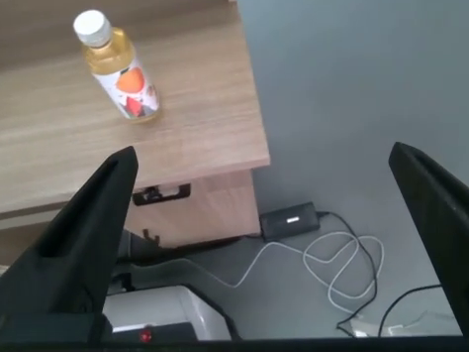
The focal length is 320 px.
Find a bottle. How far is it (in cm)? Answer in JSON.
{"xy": [120, 73], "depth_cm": 43.2}
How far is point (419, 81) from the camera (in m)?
1.426
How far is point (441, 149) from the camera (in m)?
1.298
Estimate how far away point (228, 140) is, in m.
0.526
